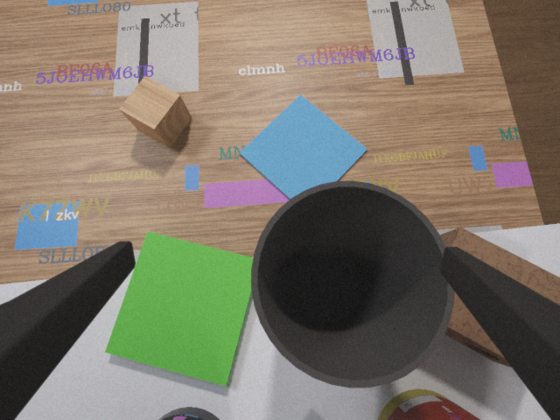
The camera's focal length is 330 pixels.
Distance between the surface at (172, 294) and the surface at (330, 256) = 5 in
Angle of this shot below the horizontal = 76°
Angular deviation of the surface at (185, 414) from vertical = 1°
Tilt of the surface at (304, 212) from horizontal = 83°
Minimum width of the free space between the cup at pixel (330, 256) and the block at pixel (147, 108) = 5 in
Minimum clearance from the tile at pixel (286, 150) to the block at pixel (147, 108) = 2 in
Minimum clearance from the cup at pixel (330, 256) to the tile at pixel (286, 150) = 1 in
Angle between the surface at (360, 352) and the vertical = 7°
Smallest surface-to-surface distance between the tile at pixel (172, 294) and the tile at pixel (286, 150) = 2 in
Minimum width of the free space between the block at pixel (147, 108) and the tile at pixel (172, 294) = 3 in
